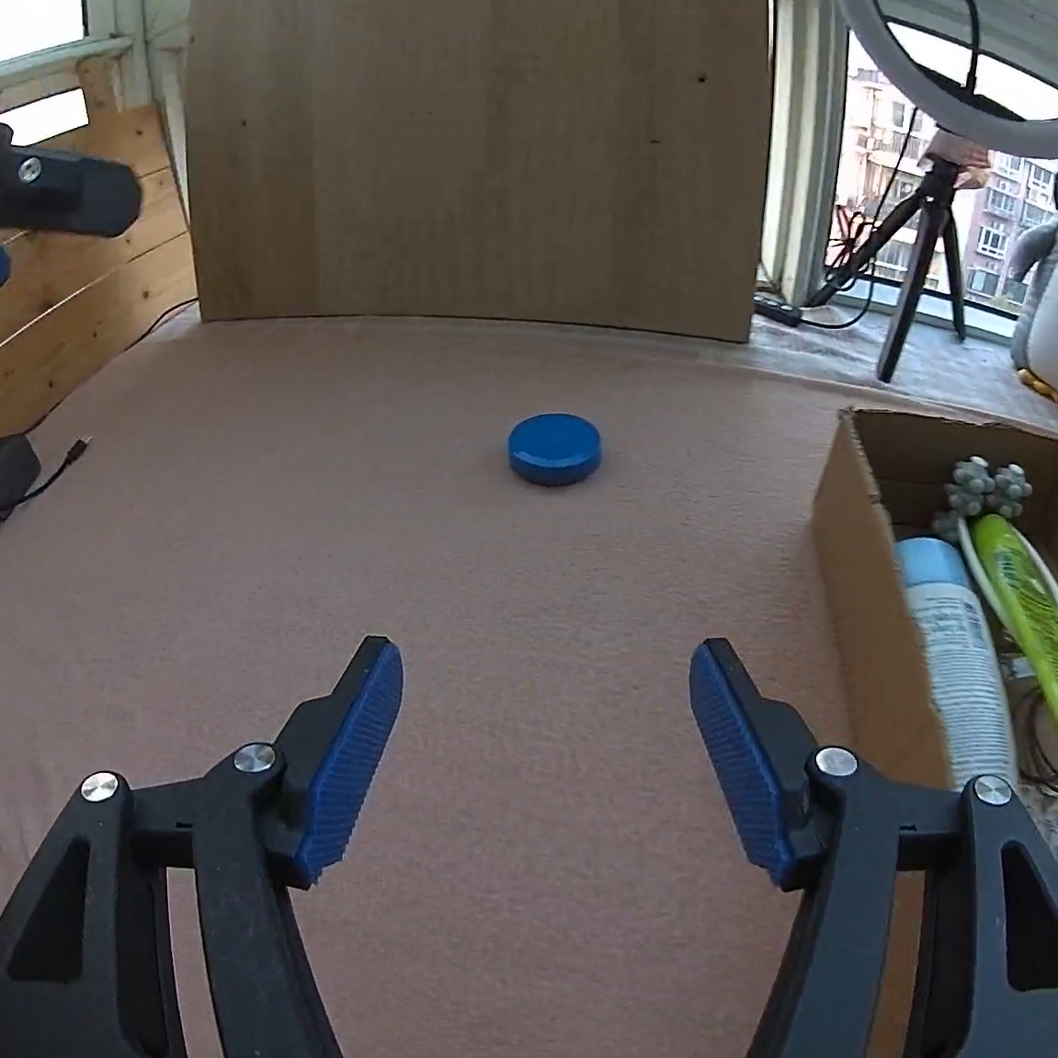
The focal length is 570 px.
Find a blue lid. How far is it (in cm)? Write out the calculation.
Pixel: (555, 449)
Edge pixels: (508, 449), (600, 449)
Size in pixels = 600 - 508 = 92 px
Real size: about 4.8 cm
Depth = focal length * real size / size in pixels = 570 * 4.8 / 92 = 29.7 cm
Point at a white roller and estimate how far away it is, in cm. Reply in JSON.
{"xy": [987, 489], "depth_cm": 20.8}
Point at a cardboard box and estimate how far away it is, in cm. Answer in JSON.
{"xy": [849, 498], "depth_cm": 20.6}
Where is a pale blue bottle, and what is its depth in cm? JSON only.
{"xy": [955, 654], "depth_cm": 15.5}
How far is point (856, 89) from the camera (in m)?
0.361
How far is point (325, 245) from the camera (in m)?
0.448
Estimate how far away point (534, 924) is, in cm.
13.7
